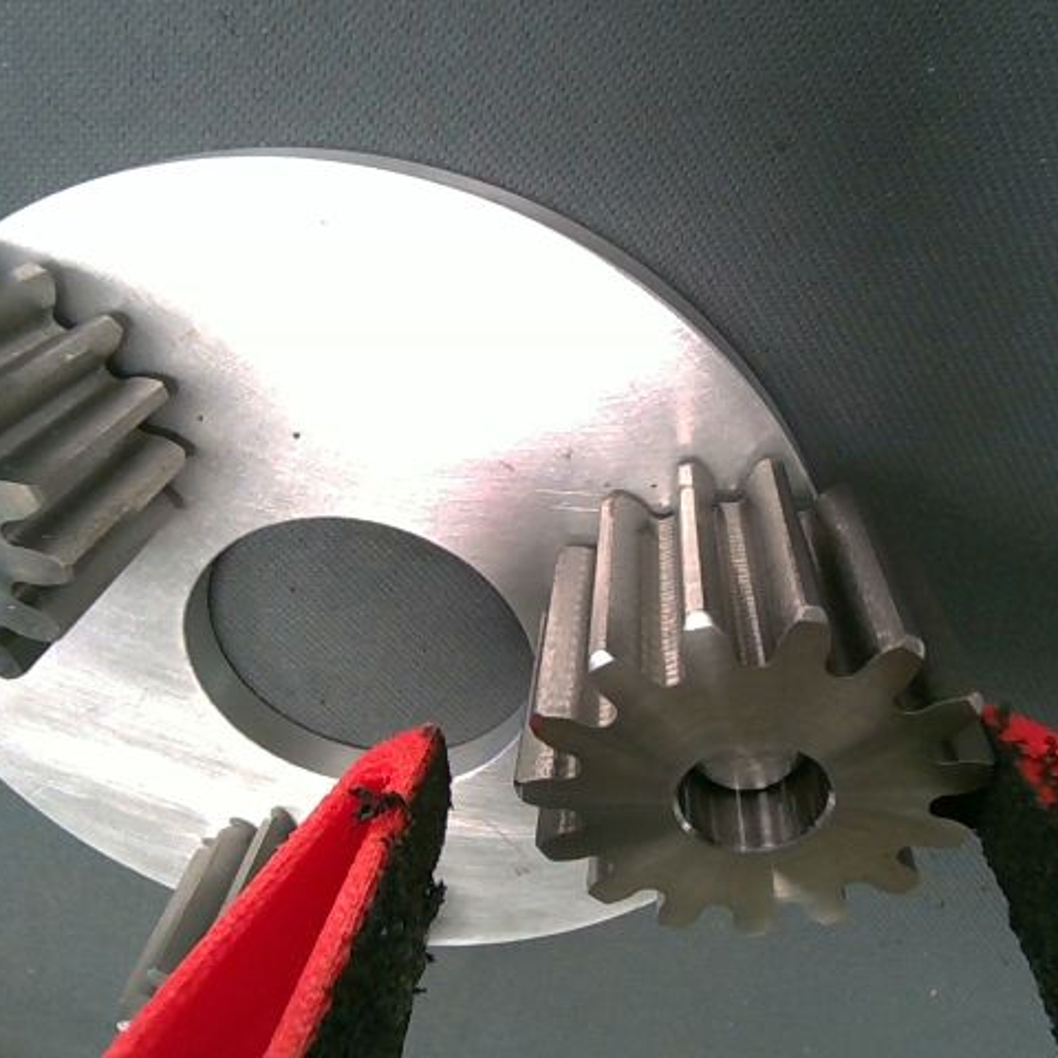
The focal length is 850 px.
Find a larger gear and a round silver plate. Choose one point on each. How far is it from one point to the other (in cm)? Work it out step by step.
Larger gear: pixel (728, 748), depth ≈ 8.1 cm
Round silver plate: pixel (400, 347), depth ≈ 9.8 cm
Gap across the image ≈ 5.5 cm
Depth gap = 9.8 − 8.1 = 1.7 cm
Total distance = √(gap across the image² + depth gap²) = √(5.5² + 1.7²) = 5.8 cm
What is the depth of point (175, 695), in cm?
12.8
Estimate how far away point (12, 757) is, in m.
0.137
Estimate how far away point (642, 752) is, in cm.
8.2
